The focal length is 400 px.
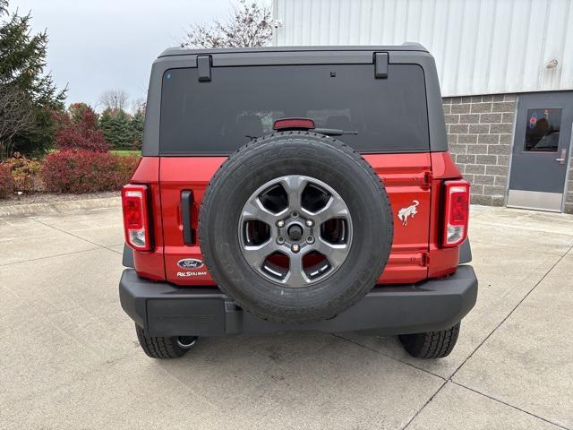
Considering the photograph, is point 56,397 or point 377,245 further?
point 56,397

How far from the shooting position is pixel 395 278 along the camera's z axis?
2256 mm

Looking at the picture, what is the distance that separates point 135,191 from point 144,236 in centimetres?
26

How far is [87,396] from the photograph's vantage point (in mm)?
2418

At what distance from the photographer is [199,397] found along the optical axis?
7.87 ft

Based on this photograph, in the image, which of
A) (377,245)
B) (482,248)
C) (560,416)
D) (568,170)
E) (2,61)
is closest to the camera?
(377,245)

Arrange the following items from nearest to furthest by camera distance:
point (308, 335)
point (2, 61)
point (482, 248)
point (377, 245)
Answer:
point (377, 245) < point (308, 335) < point (482, 248) < point (2, 61)

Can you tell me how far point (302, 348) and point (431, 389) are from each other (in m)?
0.92

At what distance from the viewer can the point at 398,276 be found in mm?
2252

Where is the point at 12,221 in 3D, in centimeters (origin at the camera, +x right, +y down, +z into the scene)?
(-503, 12, 736)

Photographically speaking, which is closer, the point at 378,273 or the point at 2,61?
the point at 378,273

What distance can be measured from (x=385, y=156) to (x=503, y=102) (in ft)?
27.1

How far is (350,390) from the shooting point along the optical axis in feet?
8.11

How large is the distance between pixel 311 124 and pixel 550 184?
839cm

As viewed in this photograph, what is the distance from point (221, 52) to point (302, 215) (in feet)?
3.54

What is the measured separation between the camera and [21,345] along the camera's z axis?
3.03m

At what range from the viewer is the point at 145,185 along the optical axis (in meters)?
2.20

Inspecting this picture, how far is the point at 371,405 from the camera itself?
2322mm

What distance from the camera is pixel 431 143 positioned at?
2.21 metres

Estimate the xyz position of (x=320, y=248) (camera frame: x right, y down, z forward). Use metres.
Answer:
(0.16, 0.16, 1.92)

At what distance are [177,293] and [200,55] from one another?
1332 millimetres

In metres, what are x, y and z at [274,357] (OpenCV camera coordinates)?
(-0.09, 1.01, 2.84)

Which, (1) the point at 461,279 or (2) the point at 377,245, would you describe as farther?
(1) the point at 461,279
